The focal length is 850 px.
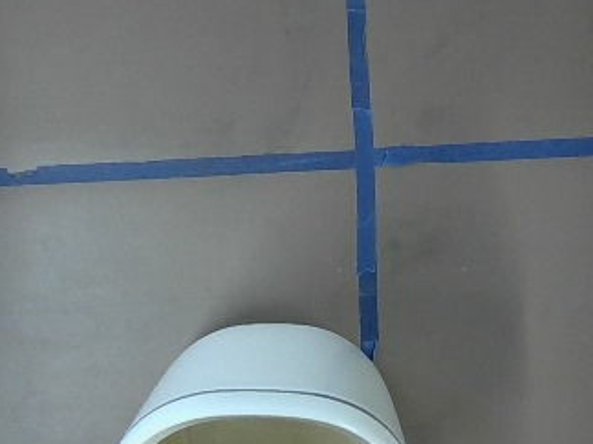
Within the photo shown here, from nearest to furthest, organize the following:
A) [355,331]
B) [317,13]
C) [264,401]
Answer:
[264,401], [317,13], [355,331]

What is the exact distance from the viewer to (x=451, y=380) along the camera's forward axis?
18.38 inches

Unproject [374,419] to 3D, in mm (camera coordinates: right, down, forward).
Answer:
(32, 80, 343)

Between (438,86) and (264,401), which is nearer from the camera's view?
(264,401)

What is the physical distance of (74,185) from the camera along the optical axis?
45.4cm

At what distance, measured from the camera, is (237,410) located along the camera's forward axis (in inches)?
13.08

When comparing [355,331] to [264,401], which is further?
[355,331]

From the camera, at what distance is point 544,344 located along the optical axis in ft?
1.51

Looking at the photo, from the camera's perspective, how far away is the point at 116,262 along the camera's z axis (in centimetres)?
46.1

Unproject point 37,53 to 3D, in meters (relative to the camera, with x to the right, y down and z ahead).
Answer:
(-0.133, -0.087, 0.441)

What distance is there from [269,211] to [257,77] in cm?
7.1

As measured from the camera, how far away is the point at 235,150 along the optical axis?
447 millimetres

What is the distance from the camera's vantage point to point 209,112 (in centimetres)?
44.4

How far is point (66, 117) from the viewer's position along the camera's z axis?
447 mm

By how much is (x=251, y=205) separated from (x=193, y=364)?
99 mm

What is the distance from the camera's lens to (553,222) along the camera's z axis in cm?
44.9

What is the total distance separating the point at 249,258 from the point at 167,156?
0.07m

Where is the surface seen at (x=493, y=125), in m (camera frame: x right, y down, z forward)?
(0.103, -0.051, 0.440)

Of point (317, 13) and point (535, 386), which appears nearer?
point (317, 13)

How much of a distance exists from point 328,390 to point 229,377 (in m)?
0.04

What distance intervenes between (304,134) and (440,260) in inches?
3.93

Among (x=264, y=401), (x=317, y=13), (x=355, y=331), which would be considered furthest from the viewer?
(x=355, y=331)

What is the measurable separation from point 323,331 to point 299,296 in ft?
0.09
